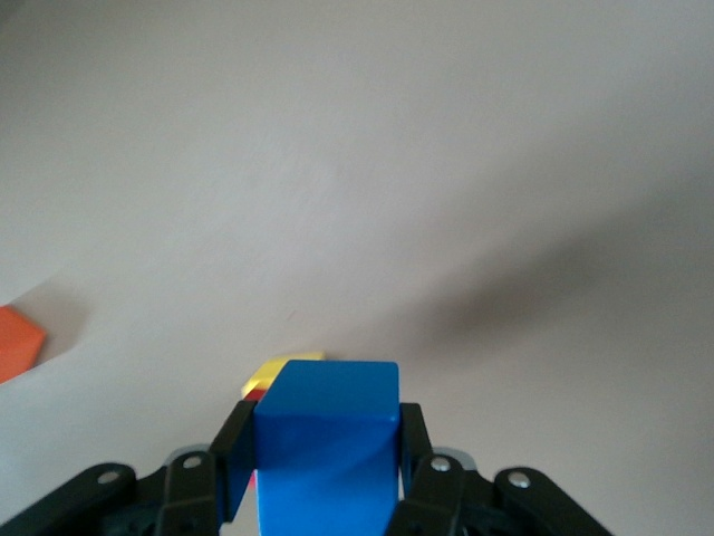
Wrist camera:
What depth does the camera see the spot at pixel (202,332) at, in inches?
14.8 in.
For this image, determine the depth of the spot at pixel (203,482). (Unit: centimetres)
10.8 cm.
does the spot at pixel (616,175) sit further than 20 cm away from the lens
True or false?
True.
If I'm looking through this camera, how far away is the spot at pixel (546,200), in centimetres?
31.1 cm.
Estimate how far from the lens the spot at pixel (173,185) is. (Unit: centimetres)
35.3 cm.
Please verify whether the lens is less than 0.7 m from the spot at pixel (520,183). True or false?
True.
